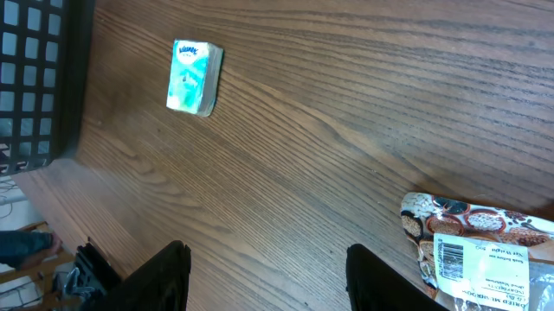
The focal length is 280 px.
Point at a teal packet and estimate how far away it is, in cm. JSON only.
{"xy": [196, 55], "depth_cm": 28.8}
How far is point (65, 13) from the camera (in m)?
0.384
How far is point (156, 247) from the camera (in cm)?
39.0
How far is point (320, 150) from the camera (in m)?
0.260
